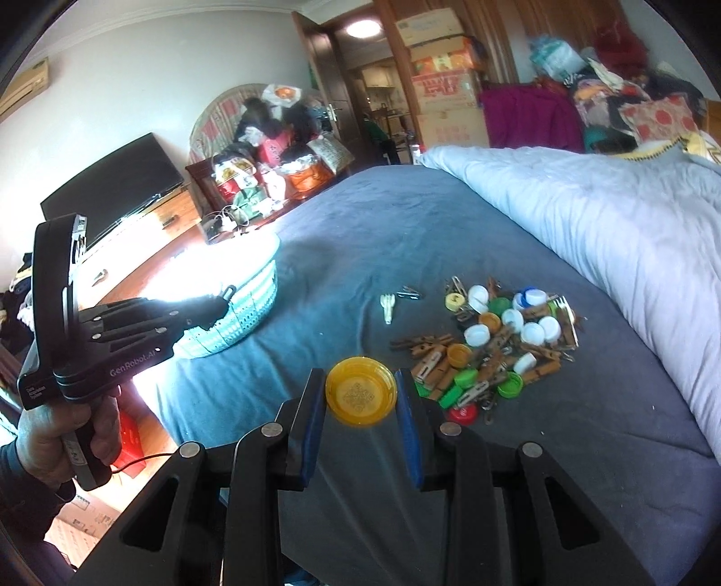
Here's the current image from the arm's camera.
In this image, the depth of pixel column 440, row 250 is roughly 55.0 cm.
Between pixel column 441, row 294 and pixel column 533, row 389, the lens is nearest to pixel column 533, row 389.
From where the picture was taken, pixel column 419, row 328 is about 39.1 cm away.
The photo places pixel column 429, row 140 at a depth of 149.4 cm.
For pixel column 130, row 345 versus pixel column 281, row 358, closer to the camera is pixel column 130, row 345.
